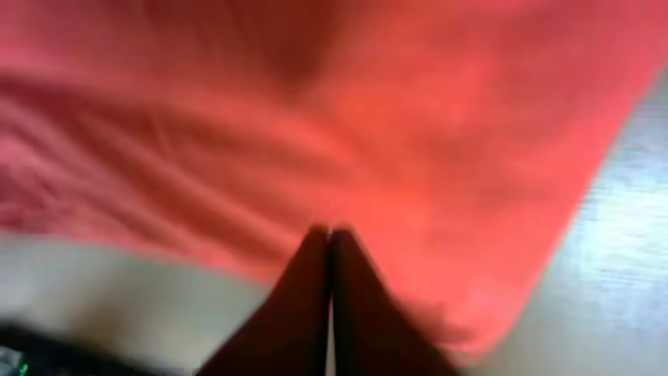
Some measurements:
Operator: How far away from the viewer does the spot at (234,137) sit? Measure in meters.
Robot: 0.163 m
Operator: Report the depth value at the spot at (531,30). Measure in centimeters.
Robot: 10.7 cm
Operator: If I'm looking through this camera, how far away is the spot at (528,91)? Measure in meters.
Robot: 0.114 m
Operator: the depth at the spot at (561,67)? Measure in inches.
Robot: 4.3 in
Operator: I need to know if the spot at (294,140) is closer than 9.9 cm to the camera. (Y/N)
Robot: N
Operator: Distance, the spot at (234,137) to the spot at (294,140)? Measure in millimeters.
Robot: 32 mm
